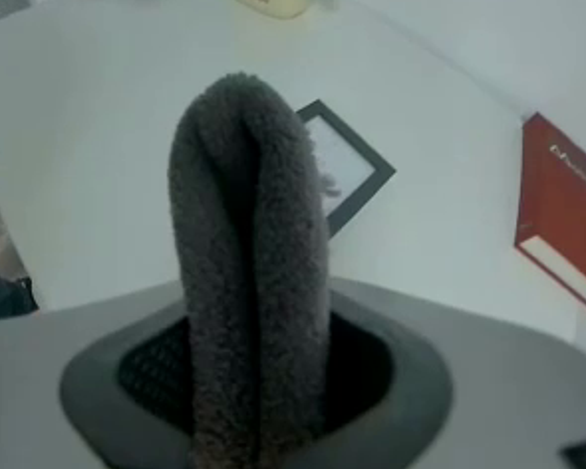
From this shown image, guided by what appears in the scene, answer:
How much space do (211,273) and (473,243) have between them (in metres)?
0.308

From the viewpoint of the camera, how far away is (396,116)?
1.108 feet

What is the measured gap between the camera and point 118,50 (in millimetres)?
264

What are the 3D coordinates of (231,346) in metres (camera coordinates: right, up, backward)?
(-0.014, -0.028, -0.075)

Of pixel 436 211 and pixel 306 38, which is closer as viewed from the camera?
pixel 436 211

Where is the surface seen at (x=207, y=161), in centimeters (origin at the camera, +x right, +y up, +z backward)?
(-2.1, 1.7, -7.1)

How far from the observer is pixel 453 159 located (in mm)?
338

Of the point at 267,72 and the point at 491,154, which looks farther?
the point at 491,154

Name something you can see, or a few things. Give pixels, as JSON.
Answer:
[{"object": "cloth", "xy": [251, 259]}]

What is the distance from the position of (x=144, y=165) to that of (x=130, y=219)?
0.050m

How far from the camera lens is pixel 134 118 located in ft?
0.804

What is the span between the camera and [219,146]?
2.72 inches

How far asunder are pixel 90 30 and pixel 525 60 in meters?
0.643

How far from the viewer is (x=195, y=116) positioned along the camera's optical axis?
0.227 feet

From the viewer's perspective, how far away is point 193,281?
7.3cm

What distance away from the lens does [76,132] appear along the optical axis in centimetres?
22.4

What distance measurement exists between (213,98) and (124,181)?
0.199 m

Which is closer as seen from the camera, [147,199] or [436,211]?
[147,199]
